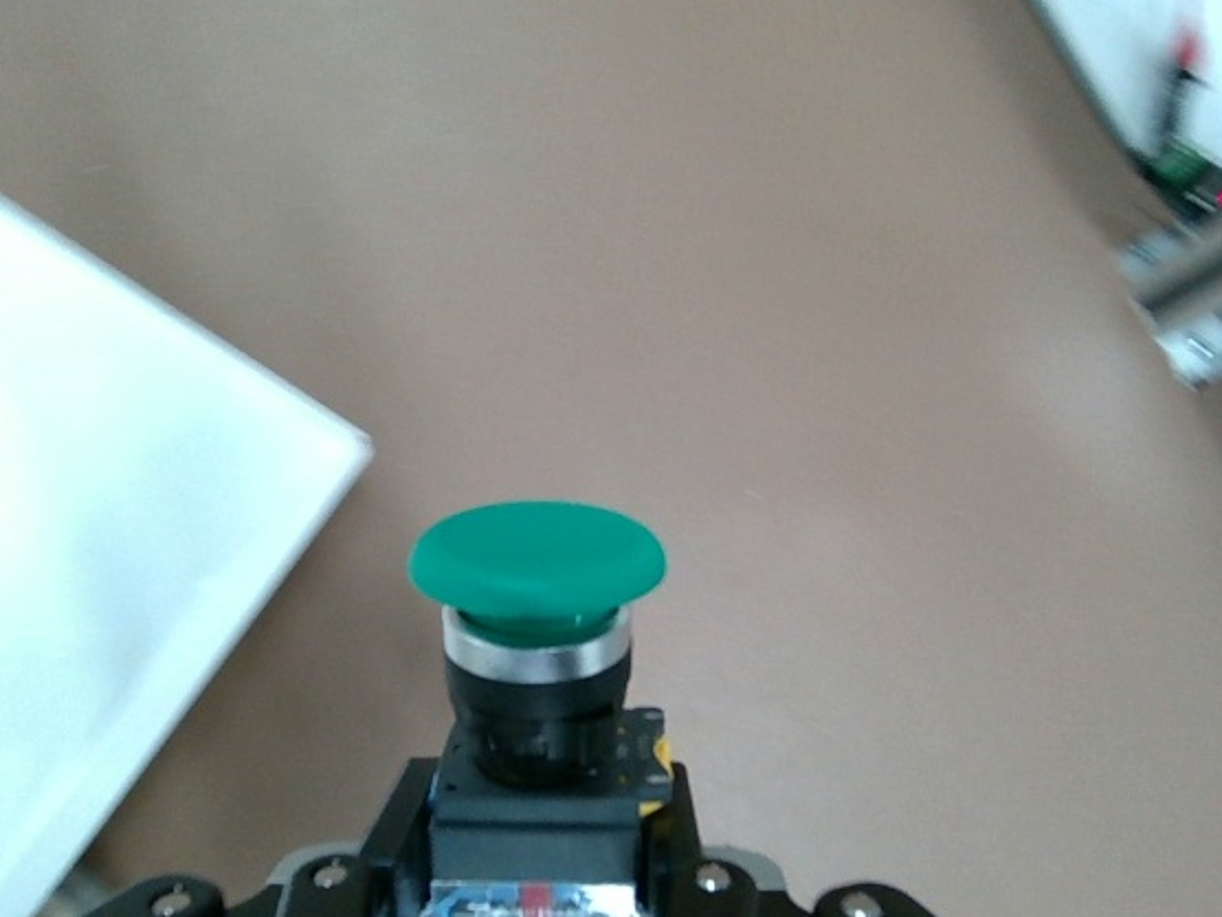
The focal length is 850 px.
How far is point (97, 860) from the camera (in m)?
0.365
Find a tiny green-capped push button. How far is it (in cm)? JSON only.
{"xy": [539, 572], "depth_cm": 12.8}
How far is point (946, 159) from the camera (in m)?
0.454
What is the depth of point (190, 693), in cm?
31.8
